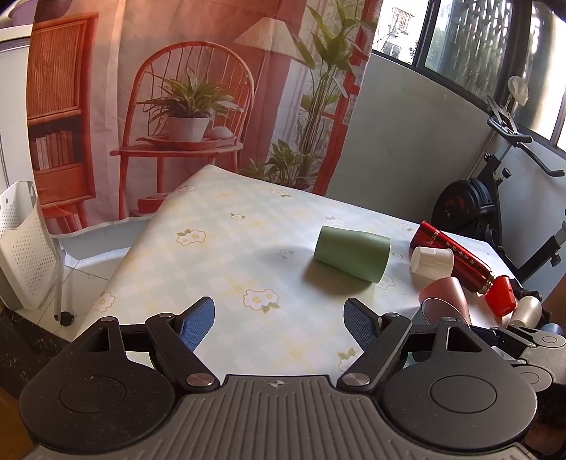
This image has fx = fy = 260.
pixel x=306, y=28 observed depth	69.6 centimeters
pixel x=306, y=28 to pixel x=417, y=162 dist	105.7 centimeters
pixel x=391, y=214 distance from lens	160.4 centimeters
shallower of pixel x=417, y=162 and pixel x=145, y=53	pixel x=145, y=53
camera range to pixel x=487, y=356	5.7 centimeters
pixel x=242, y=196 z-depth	50.8 centimeters
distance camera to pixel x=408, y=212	158.3 centimeters
